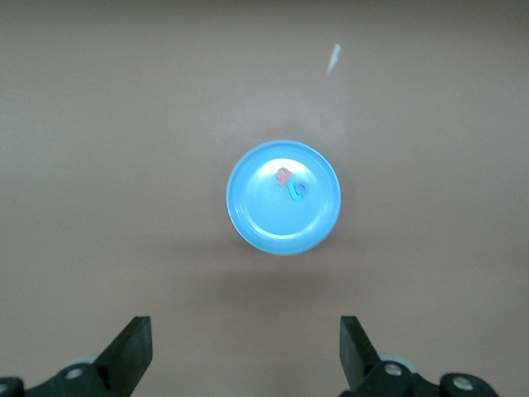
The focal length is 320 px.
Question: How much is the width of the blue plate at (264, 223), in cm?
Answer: Probably around 20.2 cm.

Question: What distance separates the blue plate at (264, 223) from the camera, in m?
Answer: The blue plate at (264, 223) sits about 0.573 m away.

